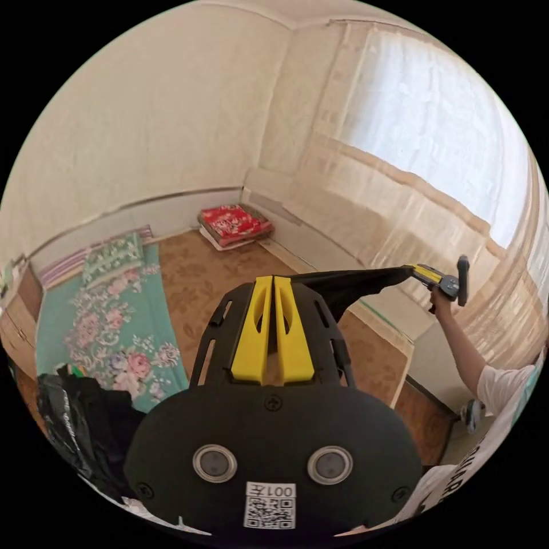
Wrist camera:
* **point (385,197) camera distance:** 0.697 metres
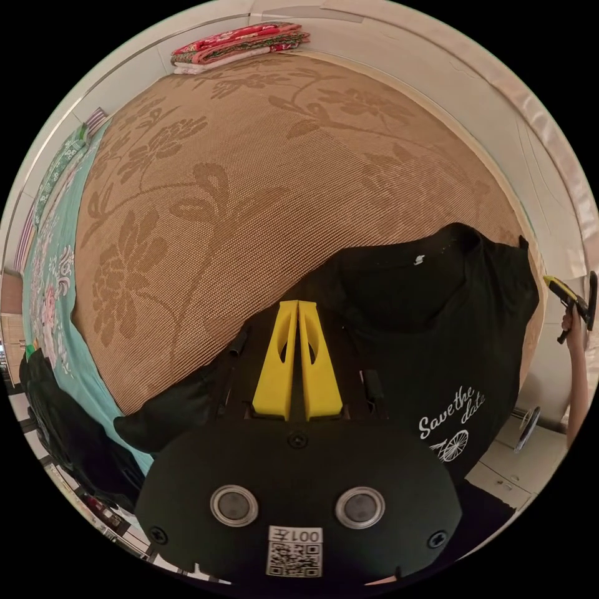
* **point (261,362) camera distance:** 0.078 metres
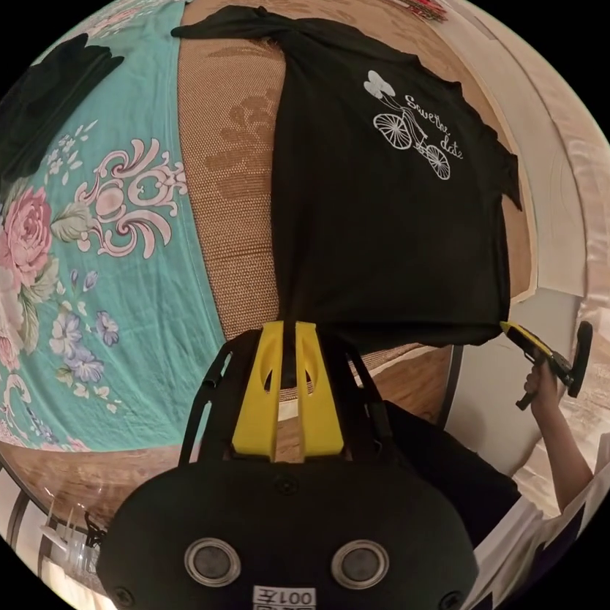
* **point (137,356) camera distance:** 0.141 metres
